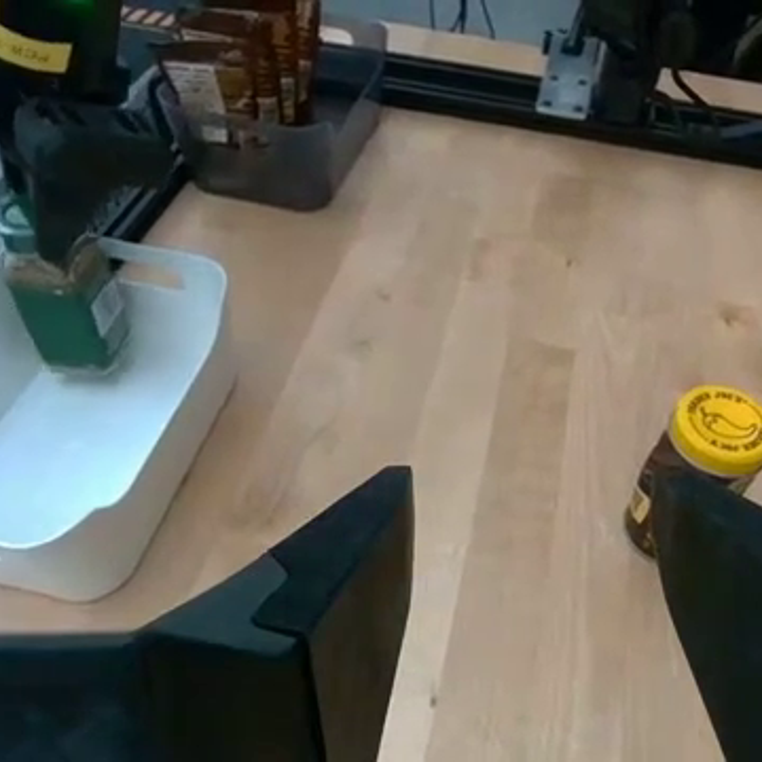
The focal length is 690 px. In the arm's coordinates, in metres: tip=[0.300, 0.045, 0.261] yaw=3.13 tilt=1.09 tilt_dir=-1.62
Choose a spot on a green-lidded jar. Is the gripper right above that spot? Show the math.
Green-lidded jar: pixel (68, 295)
Going straight down, the gripper lands: below the picture
Error right in the picture ≈ -0.224 m
Error up in the picture ≈ 0.239 m
Picture right, in the arm's axes = (cos(yaw), sin(yaw)) = (cos(3.13), sin(3.13)) = (-1.000, 0.012)
Picture up, in the arm's axes = (-sin(yaw), cos(yaw)) = (-0.012, -1.000)
Move = error right * picture right + error up * picture up = -0.224 * (-1.000, 0.012) + 0.239 * (-0.012, -1.000) = (0.221, -0.242) m
New position = tip + move = (0.300, 0.045) + (0.221, -0.242) = (0.521, -0.197) m
Distance to move = sqrt(0.221^2 + (-0.242)^2) = 0.328 m
Lined up (within 0.02 m)? 0.328 >= 0.02, so no
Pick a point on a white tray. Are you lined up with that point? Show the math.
White tray: pixel (3, 464)
Going straight down, the gripper lands: below the picture
Error right in the picture ≈ -0.265 m
Error up in the picture ≈ 0.177 m
Picture right, in the arm's axes = (cos(yaw), sin(yaw)) = (cos(3.13), sin(3.13)) = (-1.000, 0.012)
Picture up, in the arm's axes = (-sin(yaw), cos(yaw)) = (-0.012, -1.000)
Move = error right * picture right + error up * picture up = -0.265 * (-1.000, 0.012) + 0.177 * (-0.012, -1.000) = (0.263, -0.180) m
New position = tip + move = (0.300, 0.045) + (0.263, -0.180) = (0.563, -0.135) m
Distance to move = sqrt(0.263^2 + (-0.180)^2) = 0.319 m
Lined up (within 0.02 m)? 0.319 >= 0.02, so no
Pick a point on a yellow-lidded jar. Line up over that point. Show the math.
Yellow-lidded jar: pixel (718, 443)
Going straight down, the gripper lands: below the picture
Error right in the picture ≈ 0.118 m
Error up in the picture ≈ 0.138 m
Picture right, in the arm's axes = (cos(yaw), sin(yaw)) = (cos(3.13), sin(3.13)) = (-1.000, 0.012)
Picture up, in the arm's axes = (-sin(yaw), cos(yaw)) = (-0.012, -1.000)
Move = error right * picture right + error up * picture up = 0.118 * (-1.000, 0.012) + 0.138 * (-0.012, -1.000) = (-0.120, -0.137) m
New position = tip + move = (0.300, 0.045) + (-0.120, -0.137) = (0.180, -0.092) m
Distance to move = sqrt((-0.120)^2 + (-0.137)^2) = 0.182 m
Lined up before moving (within 0.02 m)? 0.182 >= 0.02, so no
